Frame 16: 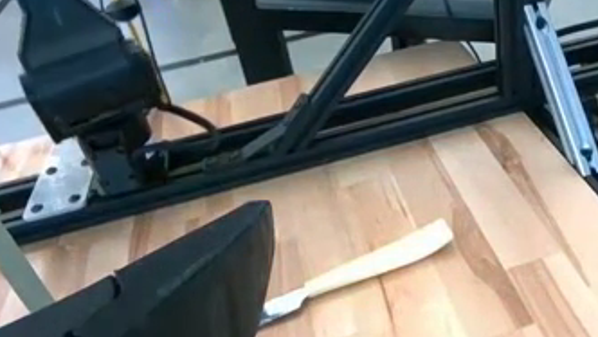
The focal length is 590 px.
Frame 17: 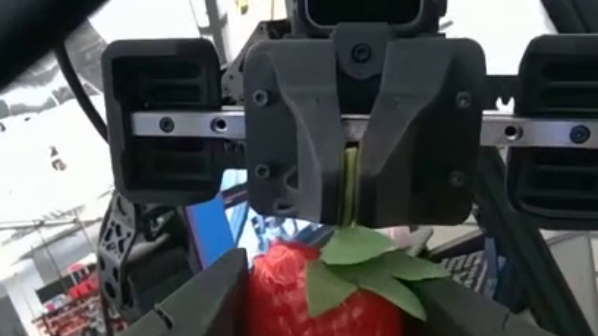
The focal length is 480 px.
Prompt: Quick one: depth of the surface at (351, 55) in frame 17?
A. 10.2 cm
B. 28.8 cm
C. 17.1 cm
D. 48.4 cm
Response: C

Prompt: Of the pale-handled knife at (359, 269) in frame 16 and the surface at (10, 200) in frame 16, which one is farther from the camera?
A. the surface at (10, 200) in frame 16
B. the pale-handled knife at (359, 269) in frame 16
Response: A

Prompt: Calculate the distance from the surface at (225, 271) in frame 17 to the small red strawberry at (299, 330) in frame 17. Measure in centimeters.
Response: 1.8 cm

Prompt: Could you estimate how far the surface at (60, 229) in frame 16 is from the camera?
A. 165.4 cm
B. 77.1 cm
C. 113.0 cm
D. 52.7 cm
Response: D

